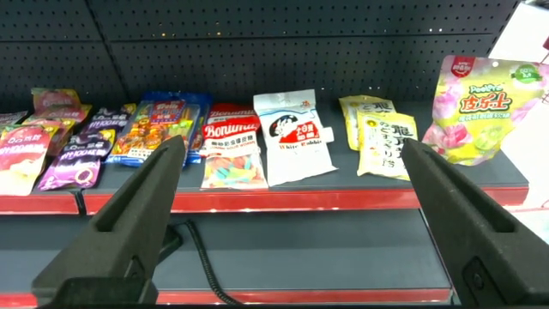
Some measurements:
Which is farther away in this picture, the spot at pixel 346,87 or the spot at pixel 234,265?
Answer: the spot at pixel 234,265
Checking: how far is the spot at pixel 471,135 from my camera right now?
Answer: 54.1 centimeters
Give me the depth of the spot at pixel 354,150.
Answer: 60.3 centimeters
Are the camera and the spot at pixel 415,255 separated by more than 200 centimeters? Return a boolean.
Answer: false
Could you check if the spot at pixel 105,190 is closer to the camera than 100 centimeters? Return a boolean.
Answer: true
If I'm looking through this camera, how far away is the spot at pixel 193,30?
Answer: 60.5 centimeters
How far is the spot at pixel 105,190 away from the spot at pixel 193,30?
Answer: 37.4 centimeters
How much is the distance from the spot at pixel 346,87 to the spot at pixel 354,150?
Answer: 19.4 centimeters
